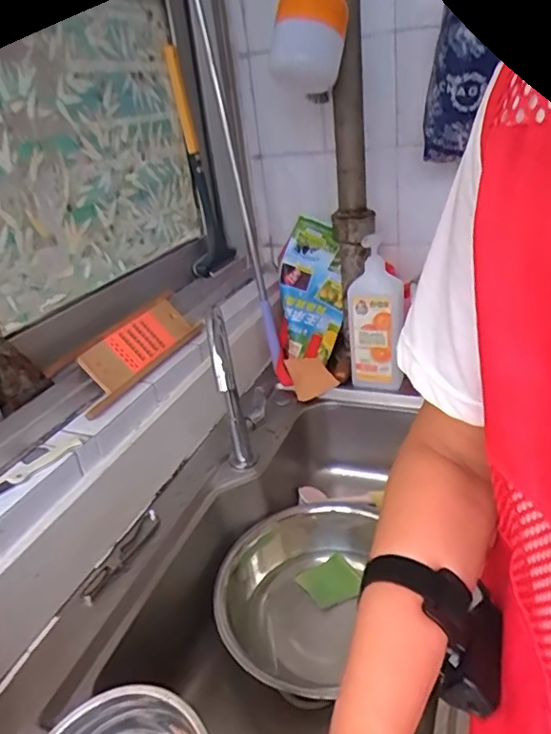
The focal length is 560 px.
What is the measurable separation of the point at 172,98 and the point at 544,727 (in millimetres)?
1159

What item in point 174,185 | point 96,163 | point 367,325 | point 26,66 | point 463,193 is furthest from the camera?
point 174,185

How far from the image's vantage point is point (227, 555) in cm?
90.6

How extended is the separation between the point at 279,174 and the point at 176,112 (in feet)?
0.981

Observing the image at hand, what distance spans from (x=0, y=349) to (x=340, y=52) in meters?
0.710

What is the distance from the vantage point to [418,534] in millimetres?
383

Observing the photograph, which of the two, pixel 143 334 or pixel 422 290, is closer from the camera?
pixel 422 290

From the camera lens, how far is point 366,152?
1.068m

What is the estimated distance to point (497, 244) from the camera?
27.0cm

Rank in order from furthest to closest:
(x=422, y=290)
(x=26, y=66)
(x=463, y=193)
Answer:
(x=26, y=66) → (x=422, y=290) → (x=463, y=193)

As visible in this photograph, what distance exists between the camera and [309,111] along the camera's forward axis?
1.142 metres

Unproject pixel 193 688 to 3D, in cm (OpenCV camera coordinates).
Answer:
(-11.8, 46.7, 81.3)

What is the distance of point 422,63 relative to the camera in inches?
43.89

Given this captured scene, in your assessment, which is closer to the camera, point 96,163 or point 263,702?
point 263,702

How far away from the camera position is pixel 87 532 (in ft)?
2.480

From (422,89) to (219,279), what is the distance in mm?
573

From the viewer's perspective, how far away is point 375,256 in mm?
1013

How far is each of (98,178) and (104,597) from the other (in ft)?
2.164

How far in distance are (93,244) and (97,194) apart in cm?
8.4

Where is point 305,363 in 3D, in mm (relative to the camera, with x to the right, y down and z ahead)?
(65, -7, 1202)

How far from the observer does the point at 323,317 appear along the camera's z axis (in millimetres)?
1233

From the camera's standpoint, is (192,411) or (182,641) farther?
(192,411)

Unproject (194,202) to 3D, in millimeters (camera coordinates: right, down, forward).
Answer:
(-175, -357, 1216)
